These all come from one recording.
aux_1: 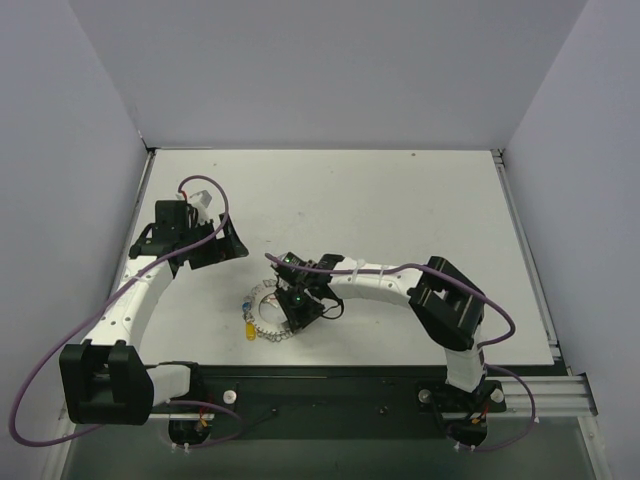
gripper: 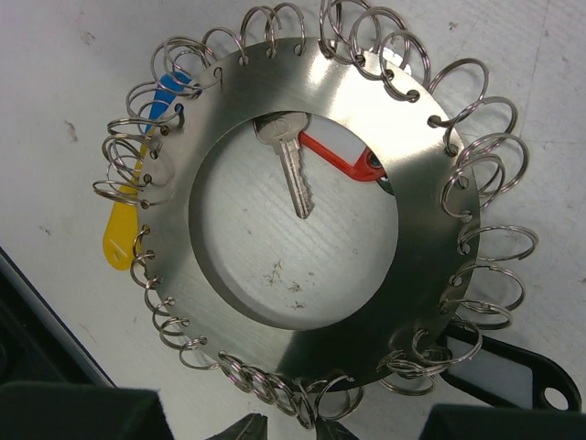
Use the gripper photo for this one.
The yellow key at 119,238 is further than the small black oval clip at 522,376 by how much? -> 2.3 inches.
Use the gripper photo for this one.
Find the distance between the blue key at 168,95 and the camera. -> 5.8 inches.
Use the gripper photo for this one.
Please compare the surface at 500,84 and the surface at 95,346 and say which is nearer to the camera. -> The surface at 500,84.
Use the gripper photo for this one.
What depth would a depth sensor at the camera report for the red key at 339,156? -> 5.1 inches.
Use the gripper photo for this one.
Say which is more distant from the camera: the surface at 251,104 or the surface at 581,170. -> The surface at 251,104.
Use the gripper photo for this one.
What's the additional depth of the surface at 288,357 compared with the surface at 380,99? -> 1.3 inches.
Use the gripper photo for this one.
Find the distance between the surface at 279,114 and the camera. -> 5.2 inches.
